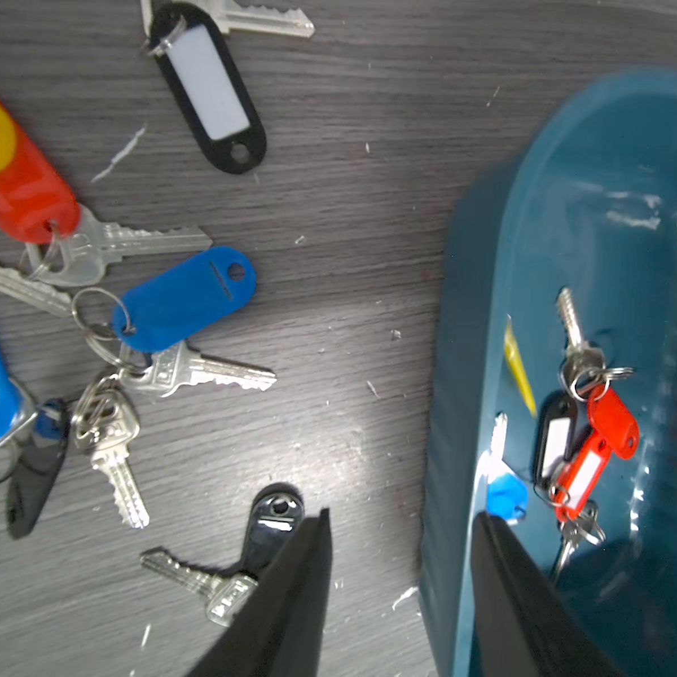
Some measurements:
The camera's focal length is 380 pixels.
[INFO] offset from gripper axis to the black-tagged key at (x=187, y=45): 6.6 cm left and 10.9 cm up.
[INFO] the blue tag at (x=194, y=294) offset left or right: 7.0 cm left.
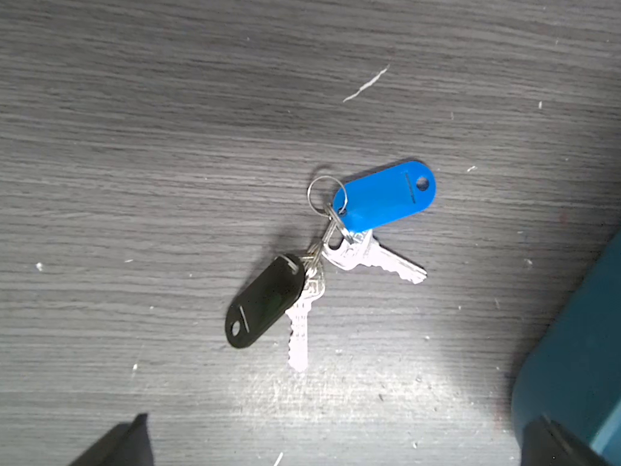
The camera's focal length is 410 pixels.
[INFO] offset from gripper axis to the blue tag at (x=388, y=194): 2.8 cm right and 1.4 cm up.
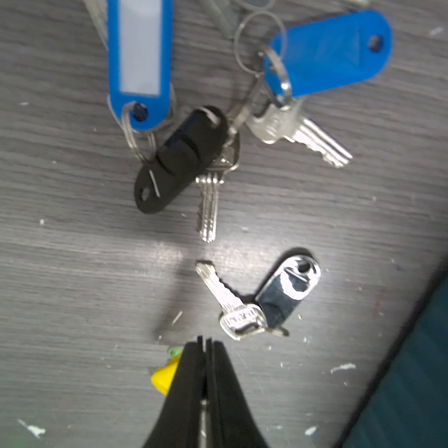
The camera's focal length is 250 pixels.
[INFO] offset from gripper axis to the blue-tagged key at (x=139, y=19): 2.0 cm left and 10.6 cm up.
